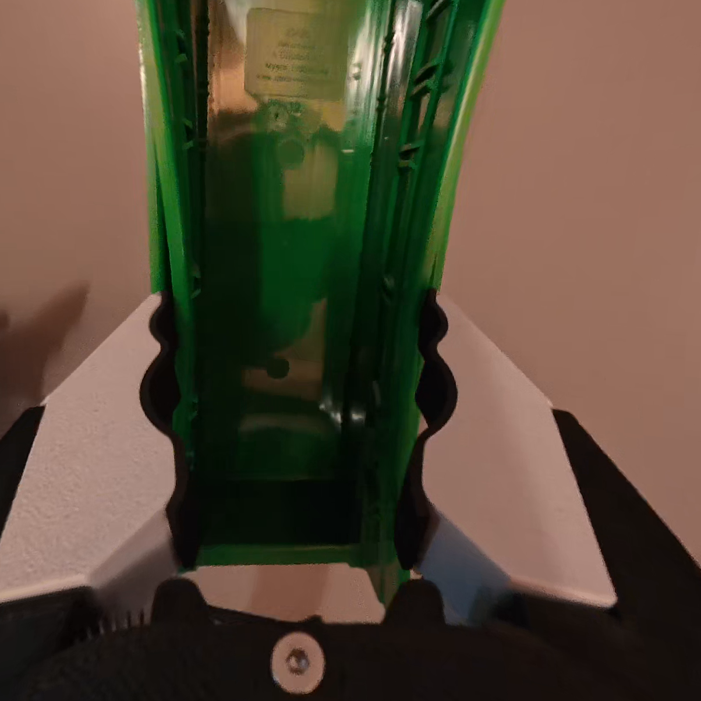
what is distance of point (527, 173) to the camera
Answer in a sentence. I'd say 286 mm.
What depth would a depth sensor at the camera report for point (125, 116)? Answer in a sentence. I'd estimate 242 mm.
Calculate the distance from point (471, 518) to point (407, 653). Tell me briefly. Roughly 24 mm in a straight line.
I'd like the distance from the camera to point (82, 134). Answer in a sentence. I'd say 243 mm.
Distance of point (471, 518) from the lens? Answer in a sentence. It's about 72 mm away.
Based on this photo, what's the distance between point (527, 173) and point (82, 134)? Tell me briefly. 257 mm
